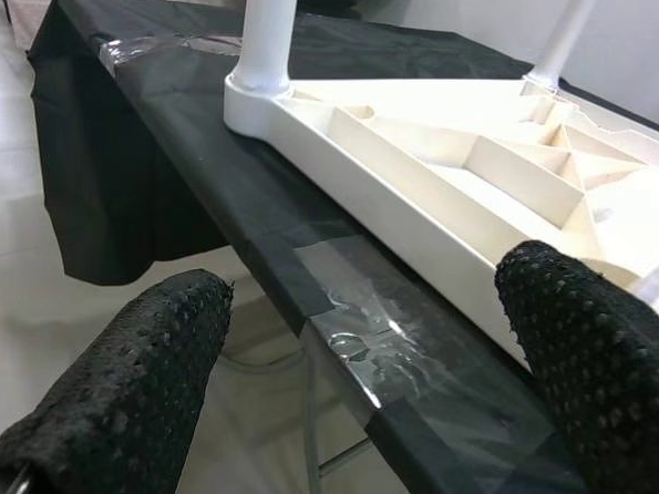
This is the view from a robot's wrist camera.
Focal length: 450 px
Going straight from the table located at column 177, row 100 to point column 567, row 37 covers 0.483 meters.
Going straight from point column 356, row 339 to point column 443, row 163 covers 0.201 meters.
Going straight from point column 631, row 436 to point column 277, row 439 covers 0.887 meters.
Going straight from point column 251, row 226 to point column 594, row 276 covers 0.219 meters.
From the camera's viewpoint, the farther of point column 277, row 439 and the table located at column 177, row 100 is point column 277, row 439.
